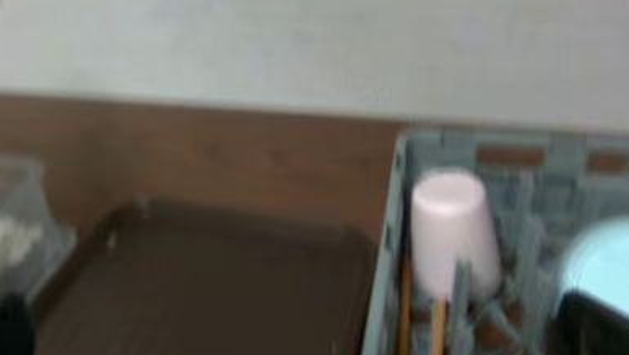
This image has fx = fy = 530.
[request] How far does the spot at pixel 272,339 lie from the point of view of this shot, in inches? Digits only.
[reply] 18.0
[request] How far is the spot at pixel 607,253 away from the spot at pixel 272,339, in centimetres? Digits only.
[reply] 26.3
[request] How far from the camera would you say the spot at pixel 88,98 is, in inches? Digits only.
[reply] 33.0
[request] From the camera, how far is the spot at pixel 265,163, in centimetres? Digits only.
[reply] 66.1
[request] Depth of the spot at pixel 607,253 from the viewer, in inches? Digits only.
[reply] 14.6
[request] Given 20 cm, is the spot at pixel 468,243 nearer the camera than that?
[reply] no
